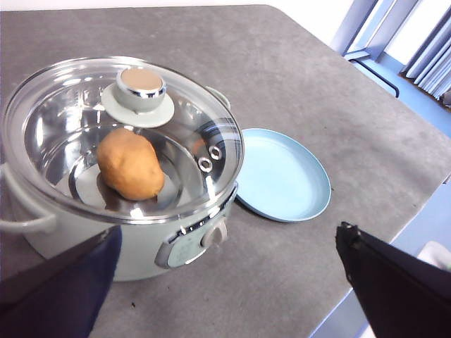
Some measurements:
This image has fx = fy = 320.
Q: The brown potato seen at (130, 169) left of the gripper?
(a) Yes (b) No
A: a
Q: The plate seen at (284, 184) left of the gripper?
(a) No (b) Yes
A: a
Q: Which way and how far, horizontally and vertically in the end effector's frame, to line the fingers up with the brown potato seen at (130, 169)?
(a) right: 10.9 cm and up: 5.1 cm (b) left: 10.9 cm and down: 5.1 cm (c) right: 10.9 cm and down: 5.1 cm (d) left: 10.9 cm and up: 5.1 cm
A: b
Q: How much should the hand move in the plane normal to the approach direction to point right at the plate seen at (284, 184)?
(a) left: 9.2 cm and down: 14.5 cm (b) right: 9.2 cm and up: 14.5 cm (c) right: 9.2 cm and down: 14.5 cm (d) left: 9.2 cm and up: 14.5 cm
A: c
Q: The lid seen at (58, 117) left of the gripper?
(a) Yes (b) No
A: a
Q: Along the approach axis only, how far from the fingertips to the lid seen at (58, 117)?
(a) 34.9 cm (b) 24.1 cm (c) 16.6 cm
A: b
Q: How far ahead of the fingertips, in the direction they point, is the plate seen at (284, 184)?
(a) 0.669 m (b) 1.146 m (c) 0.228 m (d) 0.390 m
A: d
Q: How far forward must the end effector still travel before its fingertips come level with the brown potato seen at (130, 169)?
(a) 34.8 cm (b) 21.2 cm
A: b
